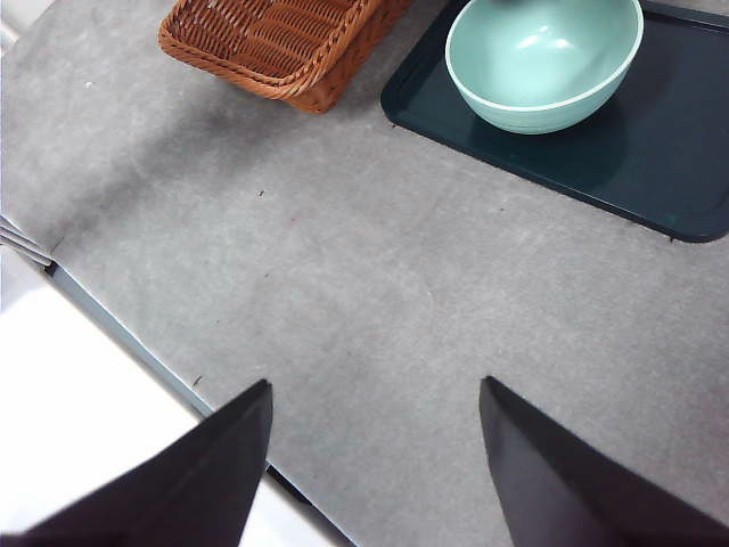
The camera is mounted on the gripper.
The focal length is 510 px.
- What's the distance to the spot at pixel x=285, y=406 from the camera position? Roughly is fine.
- 0.34m
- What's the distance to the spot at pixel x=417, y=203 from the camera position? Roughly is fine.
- 0.38m
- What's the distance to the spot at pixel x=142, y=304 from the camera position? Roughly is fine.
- 0.42m
